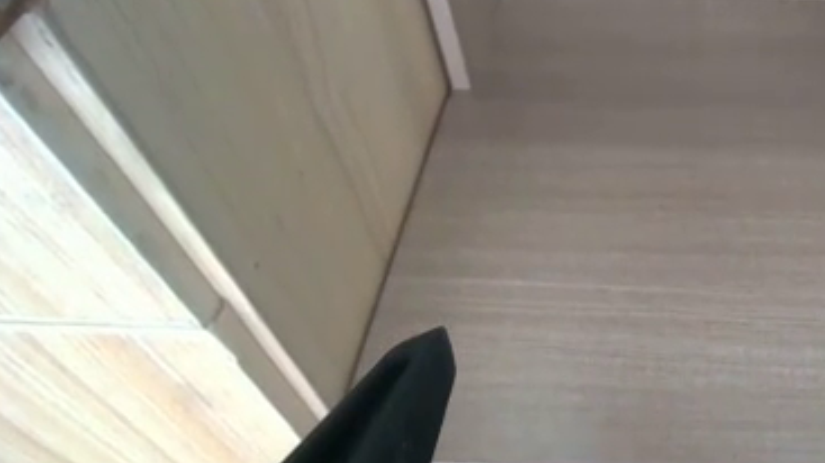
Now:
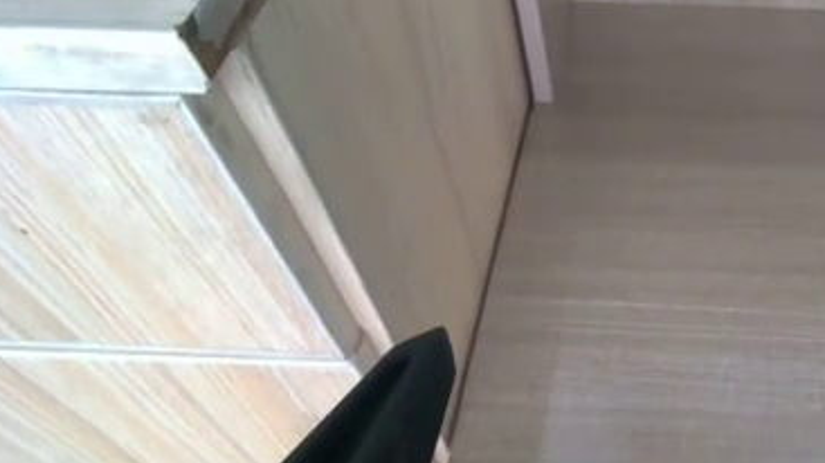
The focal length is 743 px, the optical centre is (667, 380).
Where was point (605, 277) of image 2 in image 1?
[507, 258]
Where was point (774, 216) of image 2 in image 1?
[679, 199]
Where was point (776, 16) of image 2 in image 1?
[700, 5]
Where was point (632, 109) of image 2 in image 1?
[549, 95]
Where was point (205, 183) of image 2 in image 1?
[17, 146]
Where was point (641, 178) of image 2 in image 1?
[552, 162]
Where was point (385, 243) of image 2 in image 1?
[245, 216]
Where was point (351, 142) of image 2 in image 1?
[195, 114]
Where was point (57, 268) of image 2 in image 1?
out of view
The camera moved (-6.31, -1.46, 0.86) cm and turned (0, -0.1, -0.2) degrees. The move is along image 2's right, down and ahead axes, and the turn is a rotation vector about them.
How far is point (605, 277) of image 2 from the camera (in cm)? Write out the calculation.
Match in image 1: (507, 258)
Lens distortion: small
Corrected for the turn = (507, 258) rotated by (0, 0.1, 0.2) degrees = (509, 257)
Shift in x = 509 - 605 = -96 px
Pixels from centre = 509 - 667 = -158 px
Depth = (focal length * move right - pixels from centre * move ahead) / shift = (743 * (-6.31) - (-158) * 0.86) / (-96) = (-4688.33 - (-135.88)) / (-96) = -4552.45 / (-96) = 47.4 cm
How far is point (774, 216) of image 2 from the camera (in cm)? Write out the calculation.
Match in image 1: (679, 199)
Lens distortion: small
Corrected for the turn = (679, 199) rotated by (0, 0.1, 0.2) degrees = (681, 199)
Shift in x = 681 - 774 = -93 px
Pixels from centre = 681 - 667 = 14 px
Depth = (focal length * move right - pixels from centre * move ahead) / shift = (743 * (-6.31) - 14 * 0.86) / (-93) = (-4688.33 - 12.04) / (-93) = -4700.37 / (-93) = 50.5 cm
